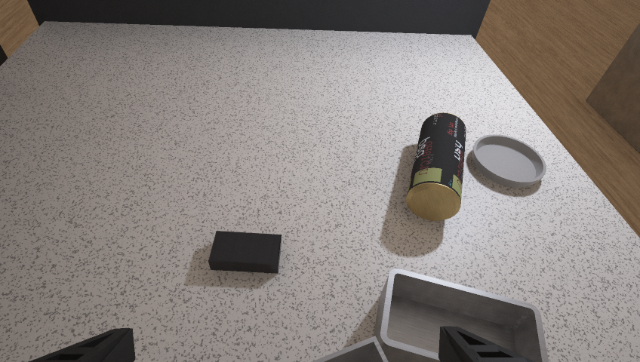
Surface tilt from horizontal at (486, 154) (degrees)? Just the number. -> 0
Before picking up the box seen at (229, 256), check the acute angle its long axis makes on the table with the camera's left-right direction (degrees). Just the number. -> 1
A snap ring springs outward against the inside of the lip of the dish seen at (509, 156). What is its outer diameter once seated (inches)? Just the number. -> 3.1
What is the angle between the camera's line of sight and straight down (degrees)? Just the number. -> 44
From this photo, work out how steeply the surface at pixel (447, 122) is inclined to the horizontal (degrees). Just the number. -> 4
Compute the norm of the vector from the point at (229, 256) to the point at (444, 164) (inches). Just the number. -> 8.9
